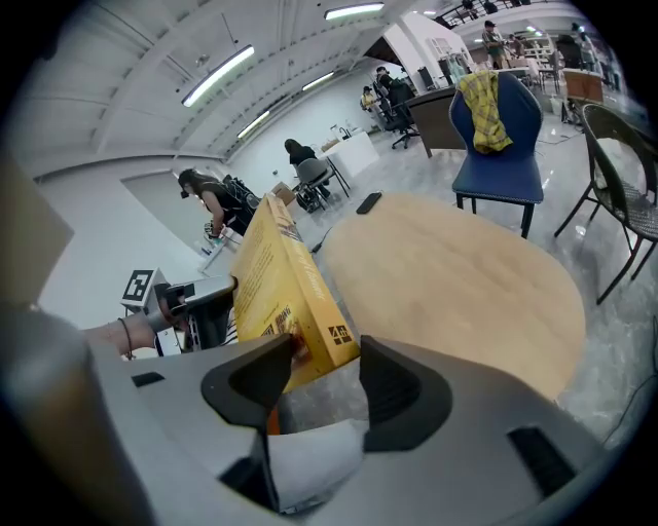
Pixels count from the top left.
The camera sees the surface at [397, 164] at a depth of 1.882 m.
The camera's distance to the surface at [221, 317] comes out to 0.207 m.
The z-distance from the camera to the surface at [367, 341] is 0.082 m.
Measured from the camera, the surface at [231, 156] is 3.663 m away.
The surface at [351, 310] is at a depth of 0.469 m.
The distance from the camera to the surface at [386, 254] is 0.521 m.
